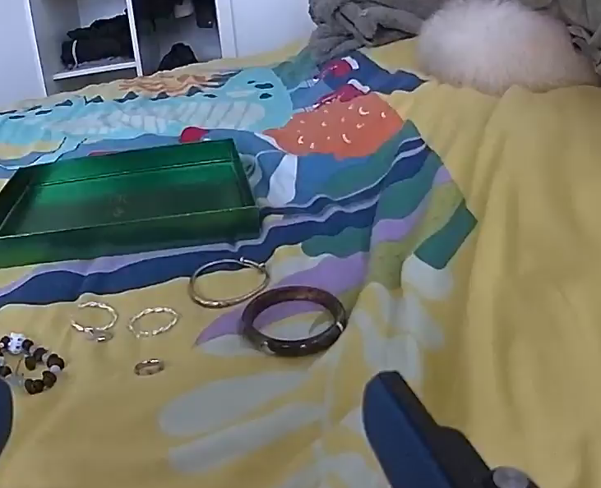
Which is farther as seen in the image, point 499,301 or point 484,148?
point 484,148

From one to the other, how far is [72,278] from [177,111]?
54.4 cm

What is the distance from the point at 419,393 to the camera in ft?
0.960

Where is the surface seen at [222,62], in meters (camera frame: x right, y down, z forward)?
(-0.213, -0.529, 1.395)

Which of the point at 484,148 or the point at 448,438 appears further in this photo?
the point at 484,148

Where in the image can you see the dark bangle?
[294,322]

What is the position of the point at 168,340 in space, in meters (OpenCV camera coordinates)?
(-0.097, 0.072, 0.361)

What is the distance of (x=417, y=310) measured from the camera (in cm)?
35.1

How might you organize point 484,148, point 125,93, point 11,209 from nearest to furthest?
point 484,148, point 11,209, point 125,93

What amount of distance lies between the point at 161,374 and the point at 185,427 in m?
0.054

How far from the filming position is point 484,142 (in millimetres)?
407

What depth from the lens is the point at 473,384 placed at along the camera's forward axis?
26.2 cm

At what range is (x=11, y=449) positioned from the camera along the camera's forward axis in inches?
10.32

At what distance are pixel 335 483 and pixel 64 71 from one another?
6.541 feet

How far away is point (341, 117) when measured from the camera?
2.306ft

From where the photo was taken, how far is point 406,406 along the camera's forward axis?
98mm

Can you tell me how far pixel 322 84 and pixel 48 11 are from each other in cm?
141.4

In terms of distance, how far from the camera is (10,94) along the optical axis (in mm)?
2192
